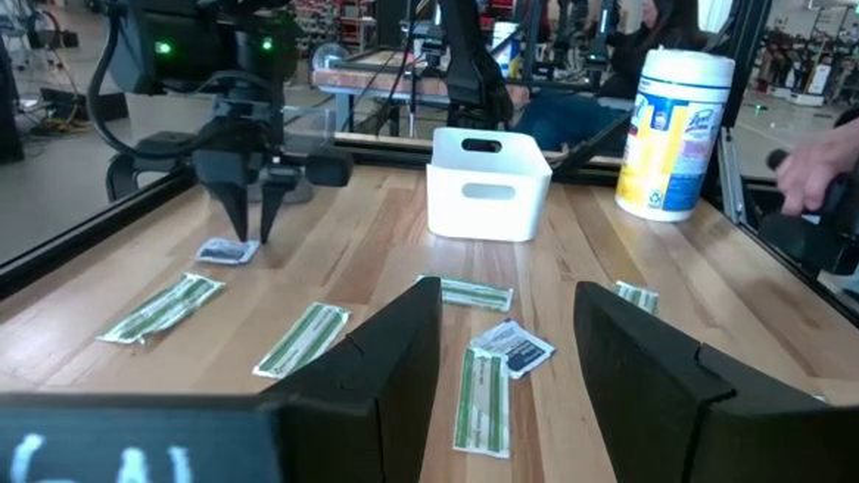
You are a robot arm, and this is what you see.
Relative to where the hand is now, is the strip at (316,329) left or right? left
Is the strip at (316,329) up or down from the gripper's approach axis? Down.
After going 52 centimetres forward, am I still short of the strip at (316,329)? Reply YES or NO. NO.
